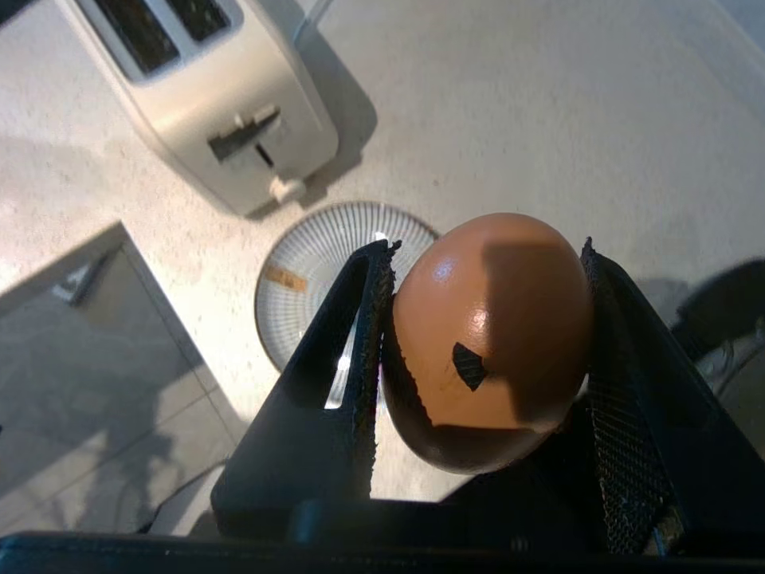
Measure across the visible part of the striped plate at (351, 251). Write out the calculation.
True span ≈ 16.7 cm
Edges: (256, 320), (406, 213)
Span in the image = √((406 − 256)² + (320 − 213)²) = 184 px
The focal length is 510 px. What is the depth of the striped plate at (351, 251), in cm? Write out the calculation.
Depth = focal length × true span / span in the image = 510 × 16.7 / 184 = 46.3 cm
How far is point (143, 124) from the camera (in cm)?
34.4
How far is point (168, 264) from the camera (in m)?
0.491
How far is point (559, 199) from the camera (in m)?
0.492
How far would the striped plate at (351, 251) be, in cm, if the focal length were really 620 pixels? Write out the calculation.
Depth = focal length × true span / span in the image = 620 × 16.7 / 184 = 56.3 cm
